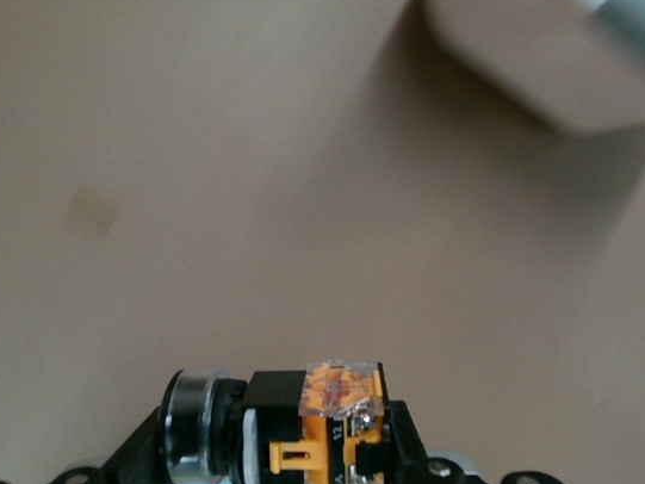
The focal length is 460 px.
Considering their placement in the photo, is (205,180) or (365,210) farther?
(365,210)

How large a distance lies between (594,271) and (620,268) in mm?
27

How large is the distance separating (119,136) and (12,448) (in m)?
0.218

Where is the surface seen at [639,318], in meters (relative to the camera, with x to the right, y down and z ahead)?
(0.280, 0.068, 0.412)

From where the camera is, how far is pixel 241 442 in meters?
0.126

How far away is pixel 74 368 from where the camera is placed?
30.2cm

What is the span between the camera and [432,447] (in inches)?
14.34

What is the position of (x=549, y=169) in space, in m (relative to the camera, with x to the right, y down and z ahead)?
(0.189, -0.060, 0.389)

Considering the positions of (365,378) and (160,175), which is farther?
(160,175)

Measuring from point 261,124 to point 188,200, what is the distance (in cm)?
7.5

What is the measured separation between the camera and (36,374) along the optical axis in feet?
0.973

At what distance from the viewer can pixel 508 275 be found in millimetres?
381

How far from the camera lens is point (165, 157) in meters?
0.316

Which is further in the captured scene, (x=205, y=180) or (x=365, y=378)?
(x=205, y=180)

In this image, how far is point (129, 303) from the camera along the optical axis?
31.1 centimetres

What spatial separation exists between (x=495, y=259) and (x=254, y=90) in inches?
9.07

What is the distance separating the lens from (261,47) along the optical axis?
1.089 ft
